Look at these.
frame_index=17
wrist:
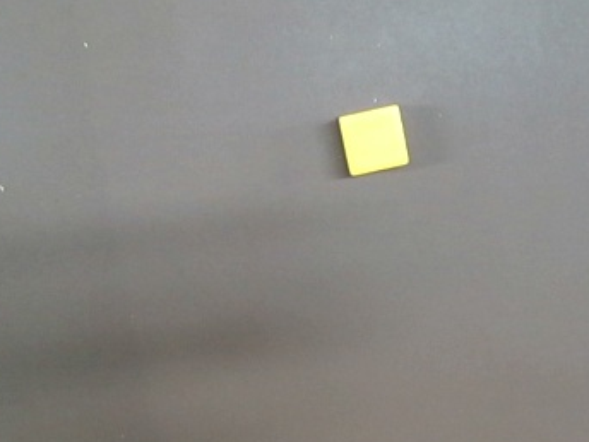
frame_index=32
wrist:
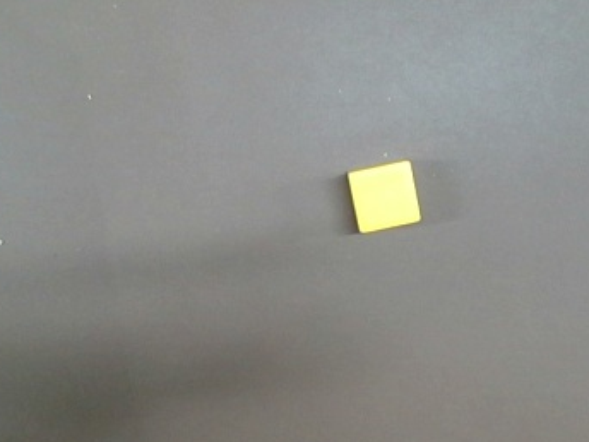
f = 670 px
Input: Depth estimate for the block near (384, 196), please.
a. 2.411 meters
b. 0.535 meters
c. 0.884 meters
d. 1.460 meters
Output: b. 0.535 meters
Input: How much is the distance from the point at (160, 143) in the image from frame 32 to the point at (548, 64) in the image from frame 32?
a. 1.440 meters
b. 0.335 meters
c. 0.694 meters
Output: b. 0.335 meters
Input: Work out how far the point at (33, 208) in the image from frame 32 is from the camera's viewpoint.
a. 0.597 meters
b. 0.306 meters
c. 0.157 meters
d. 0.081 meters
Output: a. 0.597 meters
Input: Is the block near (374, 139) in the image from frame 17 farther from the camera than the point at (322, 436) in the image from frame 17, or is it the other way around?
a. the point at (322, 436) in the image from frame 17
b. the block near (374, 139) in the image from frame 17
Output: a. the point at (322, 436) in the image from frame 17
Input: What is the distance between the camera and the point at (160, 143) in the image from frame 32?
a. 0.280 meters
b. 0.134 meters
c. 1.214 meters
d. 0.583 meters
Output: d. 0.583 meters
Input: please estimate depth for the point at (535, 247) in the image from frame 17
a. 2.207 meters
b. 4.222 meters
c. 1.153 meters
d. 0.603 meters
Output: d. 0.603 meters
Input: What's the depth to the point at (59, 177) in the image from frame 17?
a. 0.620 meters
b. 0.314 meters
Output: a. 0.620 meters
